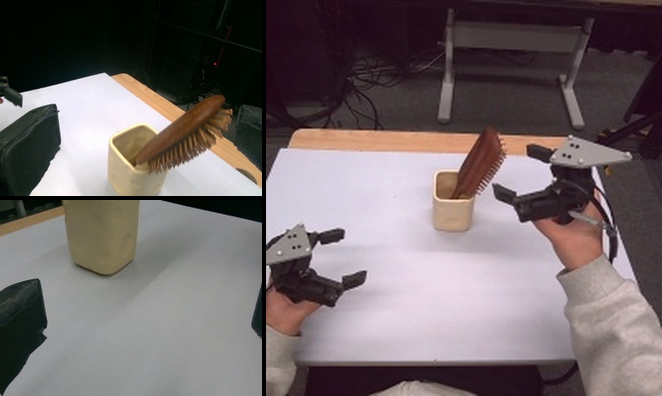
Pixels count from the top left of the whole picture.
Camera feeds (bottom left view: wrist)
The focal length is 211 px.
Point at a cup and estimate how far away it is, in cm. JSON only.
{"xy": [101, 228], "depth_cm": 25.5}
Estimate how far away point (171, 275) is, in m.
0.319
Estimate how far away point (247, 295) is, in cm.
29.5
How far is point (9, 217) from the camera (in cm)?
156.3
